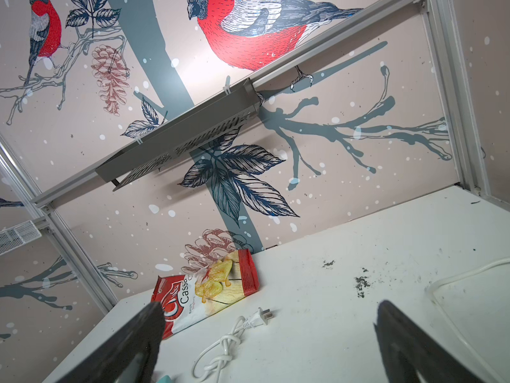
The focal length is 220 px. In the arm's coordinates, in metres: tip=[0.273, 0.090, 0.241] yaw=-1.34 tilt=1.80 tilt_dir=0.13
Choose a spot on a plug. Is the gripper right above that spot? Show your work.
Plug: pixel (259, 318)
Spot straight below the gripper: below the image
Error right in the image ≈ -0.109 m
Error up in the image ≈ 0.253 m
Image right, in the arm's axes = (cos(yaw), sin(yaw)) = (cos(-1.34), sin(-1.34)) = (0.229, -0.973)
Image up, in the arm's axes = (-sin(yaw), cos(yaw)) = (0.973, 0.229)
Move = error right × image right + error up × image up = -0.109 × (0.229, -0.973) + 0.253 × (0.973, 0.229) = (0.221, 0.164) m
New position = tip + move = (0.273, 0.090) + (0.221, 0.164) = (0.494, 0.254) m
Distance to move = √(0.221² + 0.164²) = 0.275 m
Lined up (within 0.02 m)? 0.275 ≥ 0.02, so no
